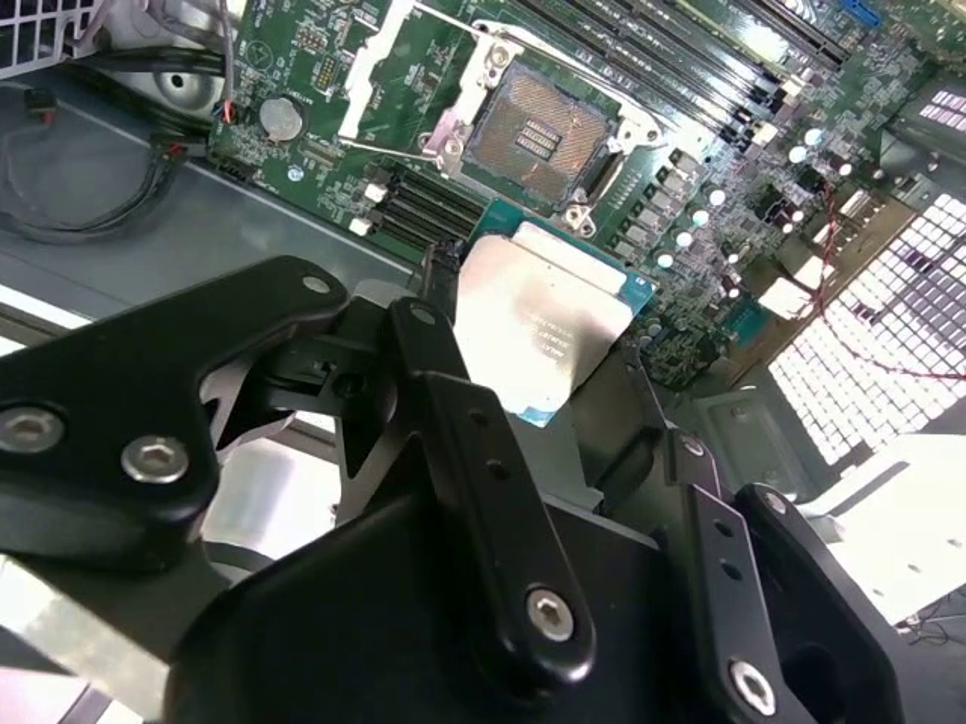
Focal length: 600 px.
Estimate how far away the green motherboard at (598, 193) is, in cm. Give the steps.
Physical span ≈ 30.7 cm
Edge pixels: (273, 193), (882, 193)
Span in the image = 882 - 273 = 609 px
Depth = focal length * physical span / span in the image = 600 * 30.7 / 609 = 30.2 cm
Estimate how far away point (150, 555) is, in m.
0.06
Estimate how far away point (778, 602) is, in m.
0.10
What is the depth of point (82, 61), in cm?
28.6
